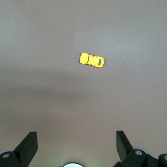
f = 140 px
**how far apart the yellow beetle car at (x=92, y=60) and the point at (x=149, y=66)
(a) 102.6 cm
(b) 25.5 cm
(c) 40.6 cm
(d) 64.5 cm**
b

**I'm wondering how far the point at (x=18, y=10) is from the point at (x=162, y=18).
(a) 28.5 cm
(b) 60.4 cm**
b

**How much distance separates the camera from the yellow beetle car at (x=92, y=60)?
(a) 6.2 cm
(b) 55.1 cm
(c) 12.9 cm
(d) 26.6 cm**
b

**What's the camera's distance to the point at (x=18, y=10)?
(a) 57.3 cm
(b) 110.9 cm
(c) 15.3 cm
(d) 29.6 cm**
a

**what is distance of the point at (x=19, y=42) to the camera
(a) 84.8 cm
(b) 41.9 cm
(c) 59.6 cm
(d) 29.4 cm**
c

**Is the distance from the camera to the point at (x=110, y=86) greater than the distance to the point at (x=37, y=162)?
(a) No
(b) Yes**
a

